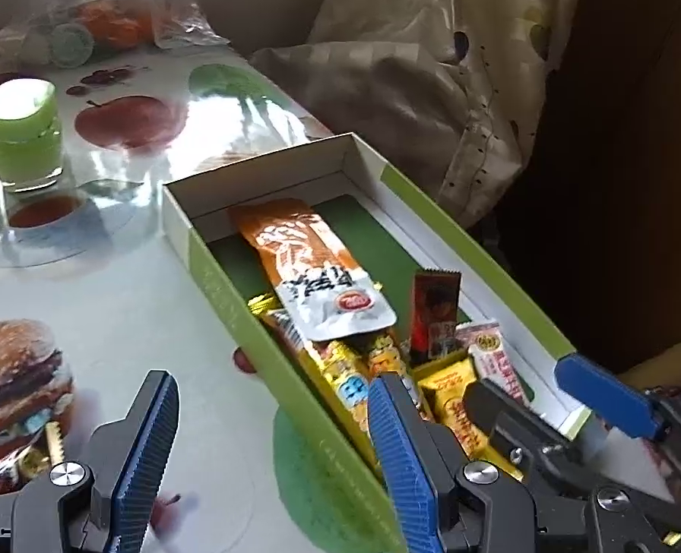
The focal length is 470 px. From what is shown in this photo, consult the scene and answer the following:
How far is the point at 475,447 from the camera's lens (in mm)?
211

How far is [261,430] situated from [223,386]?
29mm

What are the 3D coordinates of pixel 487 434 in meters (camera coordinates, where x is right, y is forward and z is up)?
(0.055, 0.160, -0.057)

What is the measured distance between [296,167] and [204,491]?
0.214 metres

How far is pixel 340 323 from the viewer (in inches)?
9.01

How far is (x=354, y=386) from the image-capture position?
7.96 inches

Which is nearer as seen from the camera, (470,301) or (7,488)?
(7,488)

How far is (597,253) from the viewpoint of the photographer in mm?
852

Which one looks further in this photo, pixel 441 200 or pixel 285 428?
pixel 441 200

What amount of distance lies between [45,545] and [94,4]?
460mm

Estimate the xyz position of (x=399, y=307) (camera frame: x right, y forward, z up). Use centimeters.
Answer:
(3.6, 27.9, -1.8)

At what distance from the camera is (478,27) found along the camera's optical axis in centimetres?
53.5

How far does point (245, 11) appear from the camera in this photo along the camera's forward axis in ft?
1.939

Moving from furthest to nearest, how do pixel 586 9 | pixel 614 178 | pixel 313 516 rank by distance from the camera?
1. pixel 614 178
2. pixel 586 9
3. pixel 313 516

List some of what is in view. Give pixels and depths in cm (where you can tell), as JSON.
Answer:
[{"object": "long green-sided box", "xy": [231, 310], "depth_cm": 22.3}, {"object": "green-lidded glass", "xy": [22, 135]}]

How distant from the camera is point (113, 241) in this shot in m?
0.257

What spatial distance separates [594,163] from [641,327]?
0.337 meters

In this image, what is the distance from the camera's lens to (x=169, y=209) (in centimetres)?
24.5
